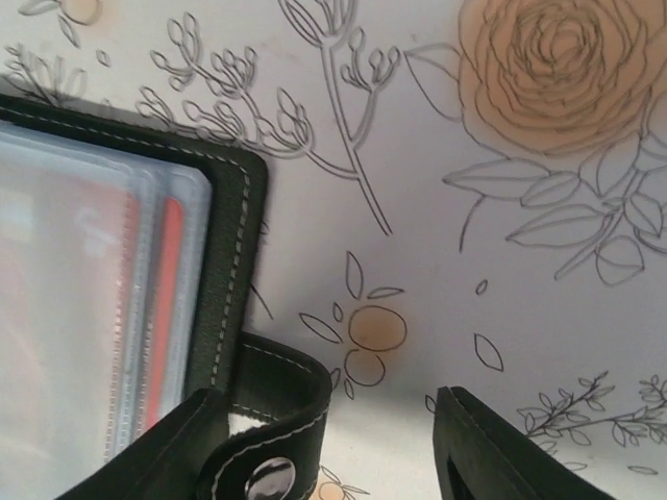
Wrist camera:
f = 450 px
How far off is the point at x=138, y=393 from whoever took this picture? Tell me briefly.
11.3 cm.
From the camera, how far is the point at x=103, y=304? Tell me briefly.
Estimated at 10.9 cm.
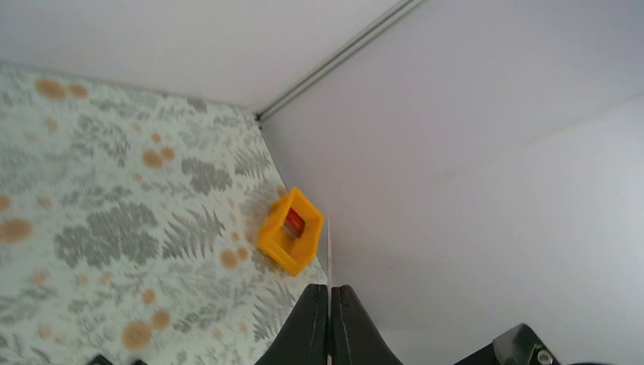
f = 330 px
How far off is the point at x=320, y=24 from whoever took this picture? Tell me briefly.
73.0 cm.
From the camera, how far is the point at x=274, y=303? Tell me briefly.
Estimated at 69.1 cm.
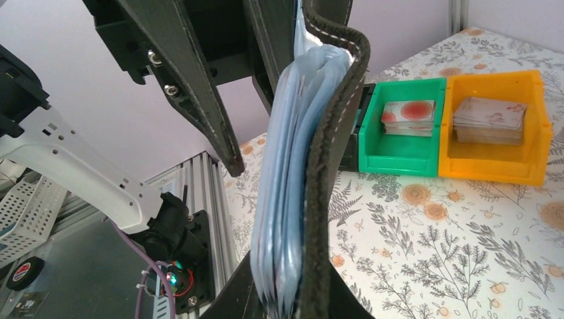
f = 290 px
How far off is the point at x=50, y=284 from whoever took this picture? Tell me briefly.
63.8 cm.
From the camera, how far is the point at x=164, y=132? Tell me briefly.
Estimated at 70.4 cm.
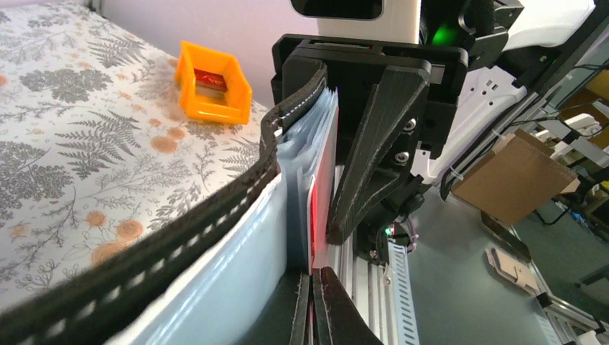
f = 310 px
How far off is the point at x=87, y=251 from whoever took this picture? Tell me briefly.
33.6 cm.
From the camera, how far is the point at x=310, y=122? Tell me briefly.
Estimated at 11.6 cm.
